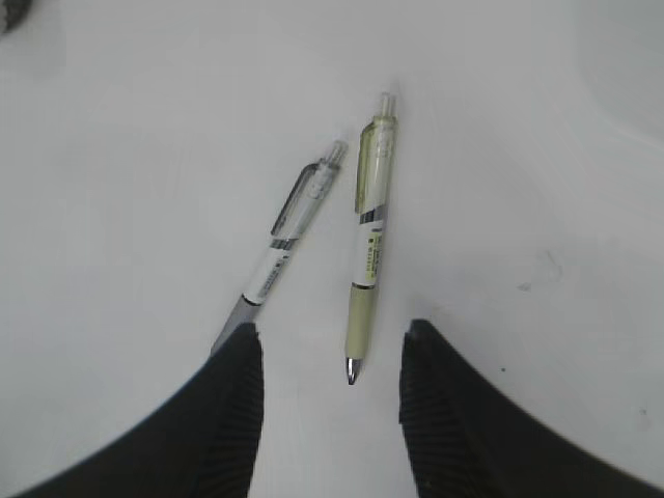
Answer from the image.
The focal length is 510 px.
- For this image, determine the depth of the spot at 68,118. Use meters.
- 0.282 meters
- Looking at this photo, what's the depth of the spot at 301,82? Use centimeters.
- 25.4 centimeters
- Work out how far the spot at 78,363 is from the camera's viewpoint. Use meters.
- 0.307 meters
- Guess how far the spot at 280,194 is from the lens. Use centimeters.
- 26.4 centimeters
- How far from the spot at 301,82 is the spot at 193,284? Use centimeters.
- 12.4 centimeters
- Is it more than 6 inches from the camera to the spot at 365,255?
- yep
